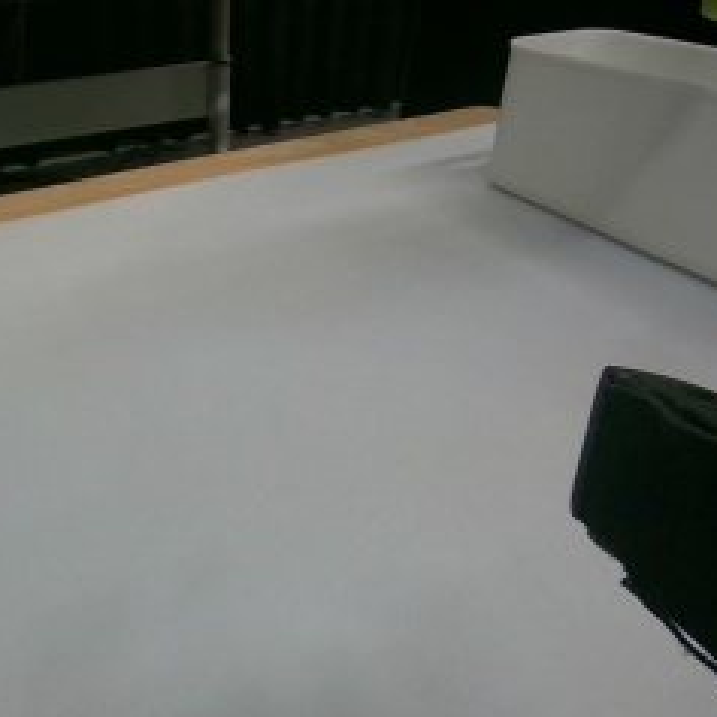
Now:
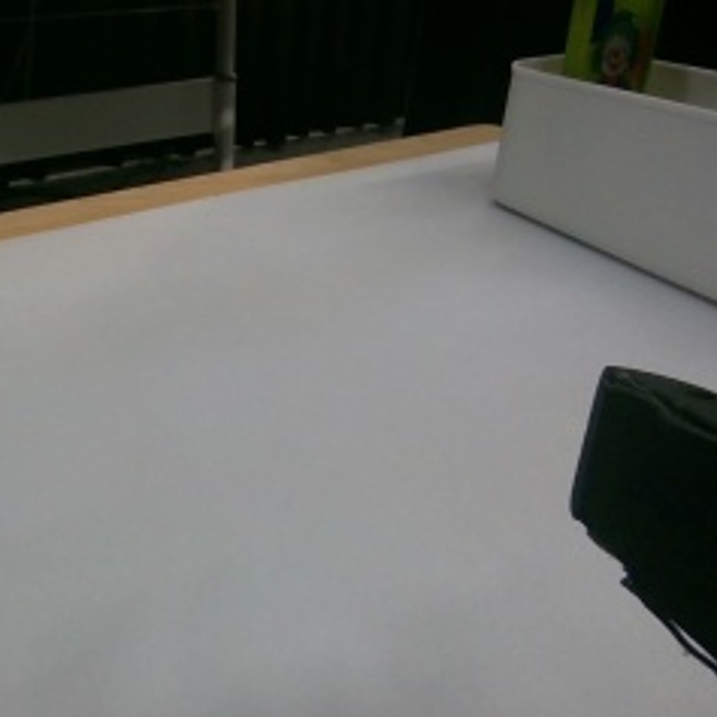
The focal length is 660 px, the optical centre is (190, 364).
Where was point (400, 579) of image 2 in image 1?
[403, 568]
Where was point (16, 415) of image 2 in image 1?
[9, 403]
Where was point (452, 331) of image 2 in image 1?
[452, 315]
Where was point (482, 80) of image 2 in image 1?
[479, 62]
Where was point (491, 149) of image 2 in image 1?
[489, 131]
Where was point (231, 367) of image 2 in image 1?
[228, 353]
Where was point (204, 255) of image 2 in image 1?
[200, 239]
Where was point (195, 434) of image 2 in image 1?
[192, 421]
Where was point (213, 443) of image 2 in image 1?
[210, 430]
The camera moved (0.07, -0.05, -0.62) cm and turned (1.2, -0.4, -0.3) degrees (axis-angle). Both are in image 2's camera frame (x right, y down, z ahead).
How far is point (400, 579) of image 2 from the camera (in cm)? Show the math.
Match in image 1: (403, 568)
Lens distortion: small
With the camera's turn undone = (403, 568) rotated by (-1.2, 0.4, 0.3) degrees = (408, 585)
Disparity in x = 408 - 400 = 8 px, too small to triangulate
Depth ≈ 22.0 cm
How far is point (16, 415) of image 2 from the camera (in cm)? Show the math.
Match in image 1: (9, 403)
Lens distortion: small
With the camera's turn undone = (9, 403) rotated by (-1.2, 0.4, 0.3) degrees = (13, 416)
Disparity in x = 13 - 16 = -3 px, too small to triangulate
Depth ≈ 29.0 cm
